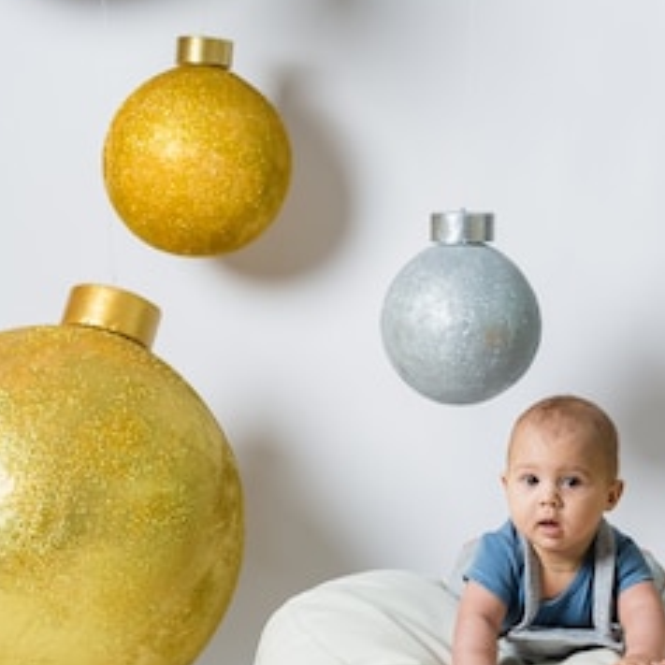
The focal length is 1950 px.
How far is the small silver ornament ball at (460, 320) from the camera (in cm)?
247.5
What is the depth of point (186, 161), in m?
2.693
